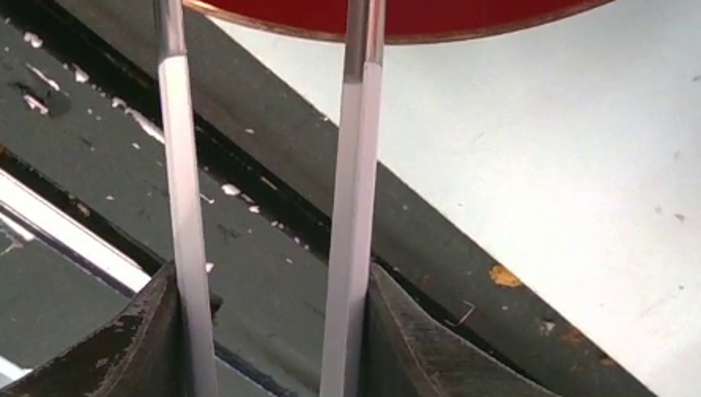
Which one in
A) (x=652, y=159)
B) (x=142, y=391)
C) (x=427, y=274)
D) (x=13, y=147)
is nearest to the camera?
(x=142, y=391)

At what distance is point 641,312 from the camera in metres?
0.274

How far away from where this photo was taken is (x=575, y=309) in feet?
0.885

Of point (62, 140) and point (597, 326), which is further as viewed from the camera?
point (597, 326)

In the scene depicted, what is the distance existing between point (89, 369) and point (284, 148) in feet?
0.525

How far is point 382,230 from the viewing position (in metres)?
0.256

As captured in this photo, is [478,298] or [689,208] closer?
[689,208]

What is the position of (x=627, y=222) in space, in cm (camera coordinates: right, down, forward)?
(9.9, 0.9, 25.5)

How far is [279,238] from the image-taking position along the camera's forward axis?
0.246 m

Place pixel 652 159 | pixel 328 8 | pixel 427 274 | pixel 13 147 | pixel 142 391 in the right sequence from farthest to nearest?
pixel 427 274 > pixel 652 159 > pixel 13 147 > pixel 328 8 > pixel 142 391

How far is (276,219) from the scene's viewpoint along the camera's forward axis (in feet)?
0.799

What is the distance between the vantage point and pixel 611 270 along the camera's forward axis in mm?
263

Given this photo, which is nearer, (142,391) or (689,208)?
(142,391)

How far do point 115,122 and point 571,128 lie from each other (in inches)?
6.02

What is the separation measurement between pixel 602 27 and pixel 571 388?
163 millimetres

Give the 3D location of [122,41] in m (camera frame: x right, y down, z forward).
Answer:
(-0.075, -0.052, 0.217)

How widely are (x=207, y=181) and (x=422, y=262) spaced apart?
0.090 metres

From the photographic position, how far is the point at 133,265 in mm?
247

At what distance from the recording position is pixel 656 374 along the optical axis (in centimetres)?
29.1

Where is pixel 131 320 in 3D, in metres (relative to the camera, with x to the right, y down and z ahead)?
(-0.034, 0.019, 0.102)

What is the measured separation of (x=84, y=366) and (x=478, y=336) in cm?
22.4

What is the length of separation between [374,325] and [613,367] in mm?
225

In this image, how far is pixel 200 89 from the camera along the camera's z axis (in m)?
0.225
